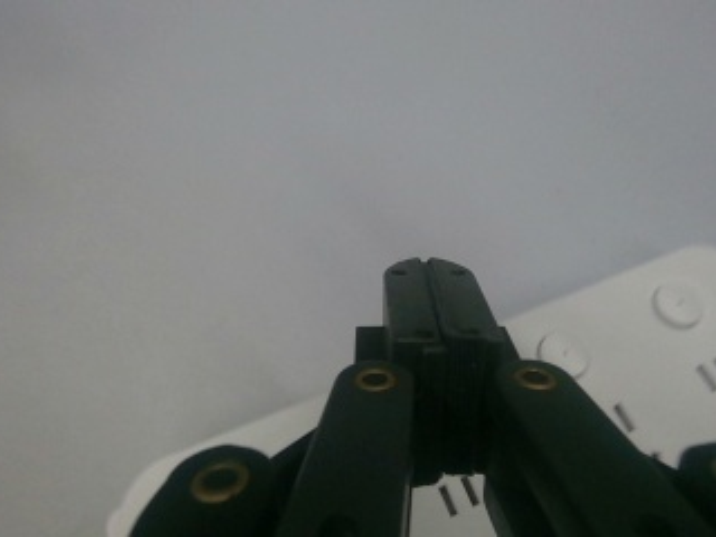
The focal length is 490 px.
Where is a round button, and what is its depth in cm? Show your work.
Location: (679, 307)
Endpoints: (654, 306), (701, 306)
Apparent size = 701 - 654 = 47 px
Real size ≈ 1.4 cm
Depth = focal length * real size / apparent size = 490 * 1.4 / 47 = 14.6 cm
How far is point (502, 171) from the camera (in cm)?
20.9
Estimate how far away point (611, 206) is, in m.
0.20
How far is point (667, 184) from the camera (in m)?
0.21
